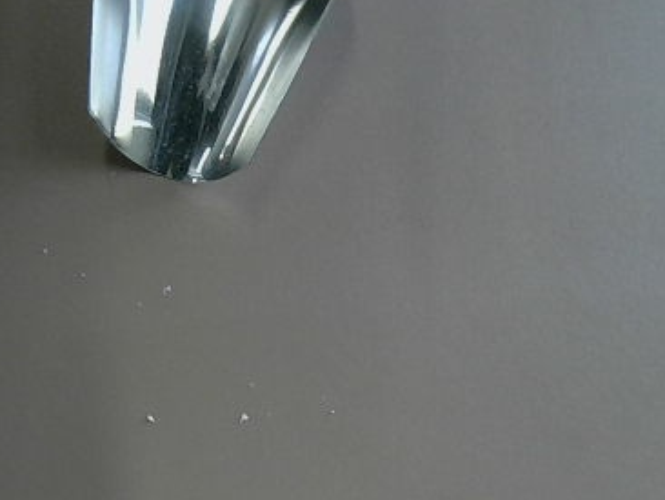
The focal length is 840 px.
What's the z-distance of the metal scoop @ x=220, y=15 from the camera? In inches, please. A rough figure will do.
13 inches
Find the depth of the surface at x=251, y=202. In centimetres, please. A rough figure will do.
36 centimetres
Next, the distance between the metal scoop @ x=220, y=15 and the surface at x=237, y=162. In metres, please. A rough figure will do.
0.06 metres
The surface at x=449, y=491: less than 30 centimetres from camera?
nope
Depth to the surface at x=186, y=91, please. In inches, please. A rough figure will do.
13 inches
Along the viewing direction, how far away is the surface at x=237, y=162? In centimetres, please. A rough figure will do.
35 centimetres
